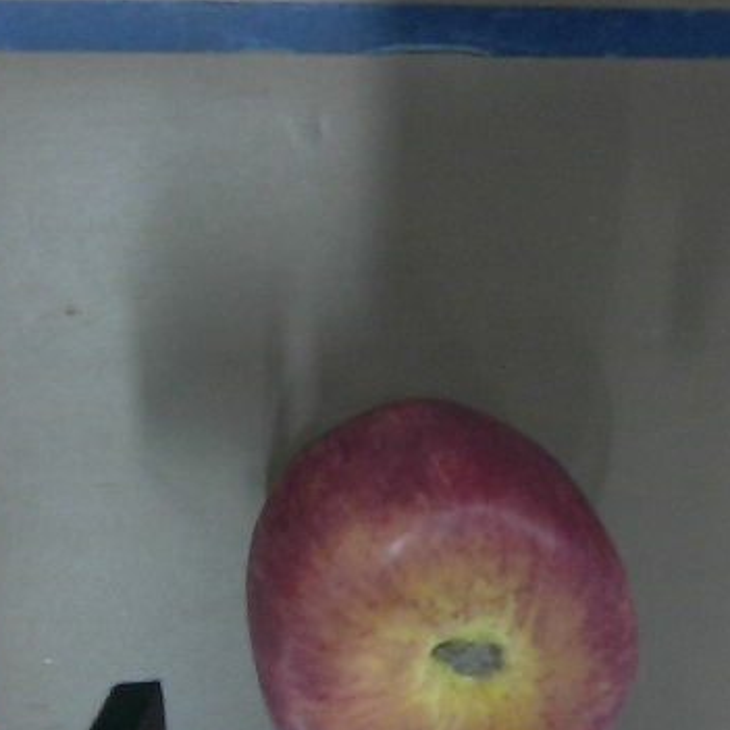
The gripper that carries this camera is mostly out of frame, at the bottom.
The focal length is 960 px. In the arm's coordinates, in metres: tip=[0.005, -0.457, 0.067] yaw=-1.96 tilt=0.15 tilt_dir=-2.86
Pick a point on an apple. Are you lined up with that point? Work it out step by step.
Apple: pixel (439, 610)
Where the gripper would land: (446, 677)
Offset right in the image ≈ -0.001 m
Offset up in the image ≈ 0.013 m
Image right, in the arm's axes = (cos(yaw), sin(yaw)) = (cos(-1.96), sin(-1.96)) = (-0.379, -0.925)
Image up, in the arm's axes = (-sin(yaw), cos(yaw)) = (0.925, -0.379)
Move = offset right × image right + offset up × image up = -0.001 × (-0.379, -0.925) + 0.013 × (0.925, -0.379) = (0.012, -0.004) m
Goal = tip + move = (0.005, -0.457) + (0.012, -0.004) = (0.017, -0.461) m
Length of the move = √(0.012² + (-0.004)²) = 0.013 m
Lined up (within 0.02 m)? 0.013 < 0.02, so yes
